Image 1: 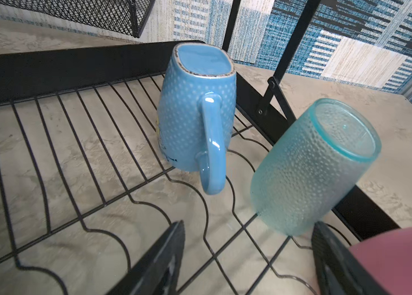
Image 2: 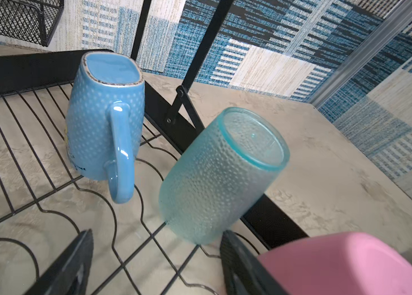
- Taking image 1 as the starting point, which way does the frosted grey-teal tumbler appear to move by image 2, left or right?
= left
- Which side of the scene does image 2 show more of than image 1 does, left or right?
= right
